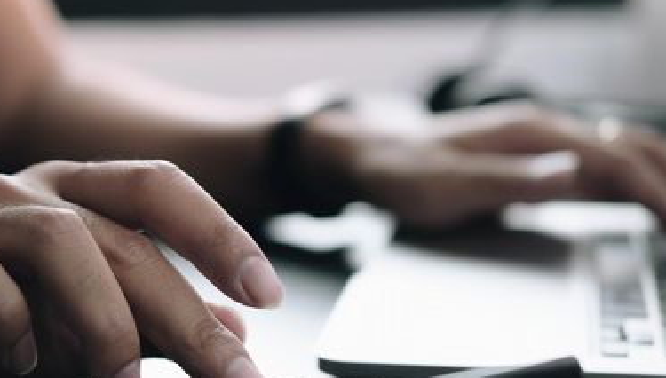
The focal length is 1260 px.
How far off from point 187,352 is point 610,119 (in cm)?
73

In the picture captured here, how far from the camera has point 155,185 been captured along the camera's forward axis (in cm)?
49

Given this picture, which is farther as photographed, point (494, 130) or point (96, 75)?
point (96, 75)

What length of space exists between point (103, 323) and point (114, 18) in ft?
3.97

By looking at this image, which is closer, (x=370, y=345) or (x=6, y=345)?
(x=6, y=345)

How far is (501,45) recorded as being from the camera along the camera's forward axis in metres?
1.48

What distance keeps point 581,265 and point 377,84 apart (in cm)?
83

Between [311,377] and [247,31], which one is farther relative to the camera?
[247,31]

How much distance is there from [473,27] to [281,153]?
0.70 metres

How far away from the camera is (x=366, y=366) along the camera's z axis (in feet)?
1.65

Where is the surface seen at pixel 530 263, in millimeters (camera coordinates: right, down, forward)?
(111, 42, 715)

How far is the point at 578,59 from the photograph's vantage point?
1.48 metres

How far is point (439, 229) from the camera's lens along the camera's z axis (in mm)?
815

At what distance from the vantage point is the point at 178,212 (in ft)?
1.58

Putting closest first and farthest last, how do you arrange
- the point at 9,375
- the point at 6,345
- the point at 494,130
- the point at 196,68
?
the point at 6,345, the point at 9,375, the point at 494,130, the point at 196,68

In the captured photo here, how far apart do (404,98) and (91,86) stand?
44 centimetres

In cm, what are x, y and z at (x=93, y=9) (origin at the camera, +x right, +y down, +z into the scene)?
(-30, -23, 160)

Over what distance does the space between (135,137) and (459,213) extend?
12.0 inches

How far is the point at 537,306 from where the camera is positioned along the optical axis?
0.61m

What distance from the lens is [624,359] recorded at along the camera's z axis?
1.67ft

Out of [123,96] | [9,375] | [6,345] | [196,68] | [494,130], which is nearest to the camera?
[6,345]

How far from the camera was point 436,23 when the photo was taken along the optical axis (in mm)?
1548

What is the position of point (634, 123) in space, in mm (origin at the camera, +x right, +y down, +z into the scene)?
(268, -58, 1128)
